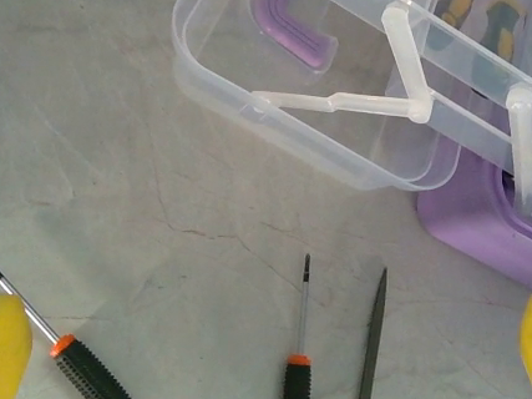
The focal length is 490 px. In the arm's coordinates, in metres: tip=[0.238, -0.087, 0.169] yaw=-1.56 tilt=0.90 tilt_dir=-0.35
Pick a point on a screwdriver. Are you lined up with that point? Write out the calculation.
Screwdriver: pixel (96, 384)
Where the gripper would land, going straight down: (139, 327)
Offset right in the image ~ -0.017 m
Offset up in the image ~ -0.022 m
Image right, in the arm's axes = (cos(yaw), sin(yaw)) = (cos(-1.56), sin(-1.56)) = (0.011, -1.000)
Image up, in the arm's axes = (-sin(yaw), cos(yaw)) = (1.000, 0.011)
Move = offset right * image right + offset up * image up = -0.017 * (0.011, -1.000) + (-0.022) * (1.000, 0.011) = (-0.022, 0.017) m
New position = tip + move = (0.238, -0.087) + (-0.022, 0.017) = (0.216, -0.070) m
Distance to move = sqrt((-0.022)**2 + 0.017**2) = 0.028 m
Lined up (within 0.02 m)? 0.028 >= 0.02, so no
